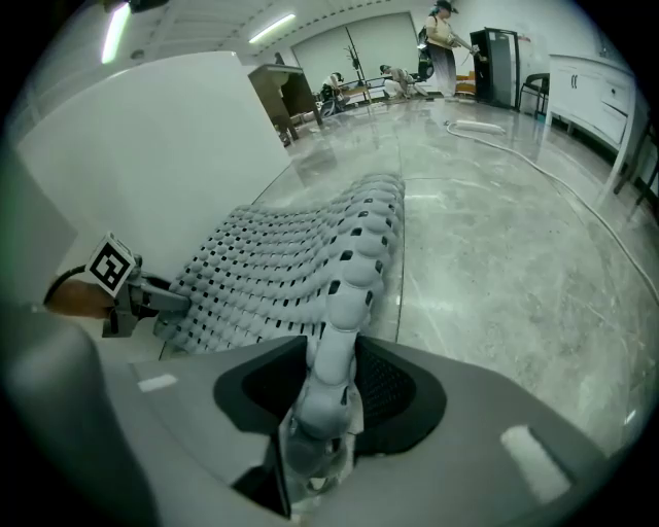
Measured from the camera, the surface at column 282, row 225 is 237 millimeters away.
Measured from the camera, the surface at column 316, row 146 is 712 millimeters away.
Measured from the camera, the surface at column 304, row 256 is 177 millimeters away.
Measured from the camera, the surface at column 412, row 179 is 273 millimeters away.
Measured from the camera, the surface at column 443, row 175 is 254 millimeters away.
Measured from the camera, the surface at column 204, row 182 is 320 millimeters away.
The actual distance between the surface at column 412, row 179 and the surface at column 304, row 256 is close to 266 millimeters.
